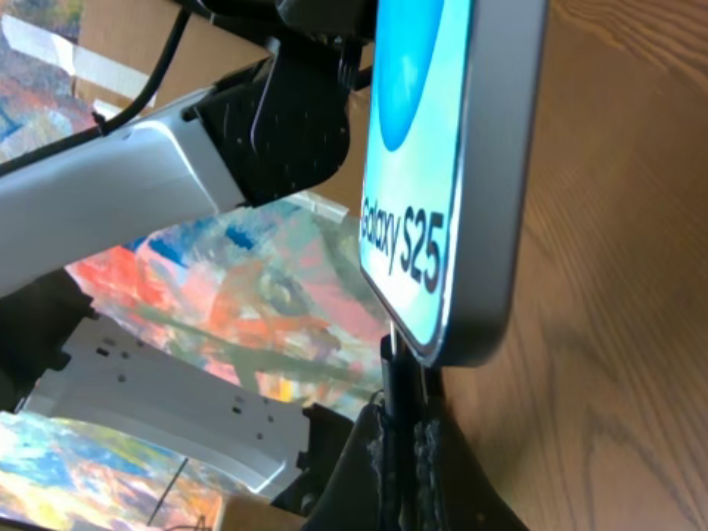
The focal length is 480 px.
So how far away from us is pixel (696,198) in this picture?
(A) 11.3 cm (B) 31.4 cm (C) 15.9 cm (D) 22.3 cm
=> B
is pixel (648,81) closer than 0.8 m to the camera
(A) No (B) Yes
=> B
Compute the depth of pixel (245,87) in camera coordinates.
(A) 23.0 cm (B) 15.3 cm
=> A
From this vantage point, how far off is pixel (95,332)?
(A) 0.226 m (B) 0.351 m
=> B
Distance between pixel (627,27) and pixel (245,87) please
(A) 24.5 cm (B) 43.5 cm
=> B
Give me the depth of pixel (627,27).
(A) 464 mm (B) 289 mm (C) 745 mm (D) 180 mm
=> A
